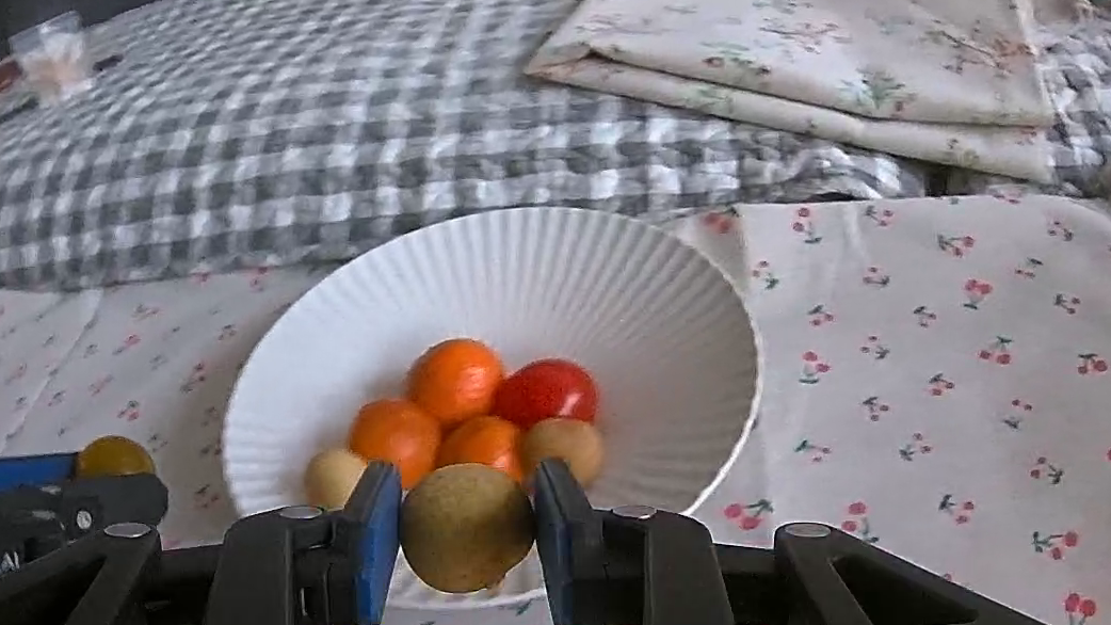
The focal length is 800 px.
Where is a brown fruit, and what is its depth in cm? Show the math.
Pixel: (467, 524)
Edge pixels: (467, 464), (467, 592)
Size in the image = 592 − 464 = 128 px
True size ≈ 2.1 cm
Distance = focal length × true size / size in the image = 800 × 2.1 / 128 = 13.1 cm
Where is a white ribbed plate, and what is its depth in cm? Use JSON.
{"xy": [609, 292], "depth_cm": 35.0}
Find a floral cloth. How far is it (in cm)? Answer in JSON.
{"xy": [882, 32], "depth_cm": 43.1}
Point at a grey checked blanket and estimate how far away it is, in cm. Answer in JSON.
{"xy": [324, 109], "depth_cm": 49.0}
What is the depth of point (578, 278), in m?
0.361
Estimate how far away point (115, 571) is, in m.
0.078
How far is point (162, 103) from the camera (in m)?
0.553
